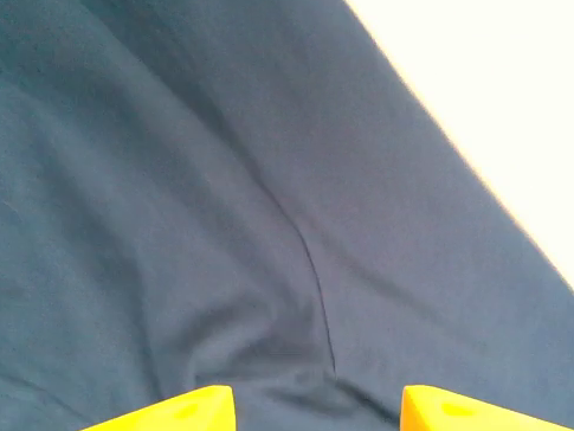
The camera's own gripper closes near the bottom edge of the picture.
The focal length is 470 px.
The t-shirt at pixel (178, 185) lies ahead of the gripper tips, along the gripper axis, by ten centimetres.
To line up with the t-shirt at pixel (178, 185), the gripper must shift left.
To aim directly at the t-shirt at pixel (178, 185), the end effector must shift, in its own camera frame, up.
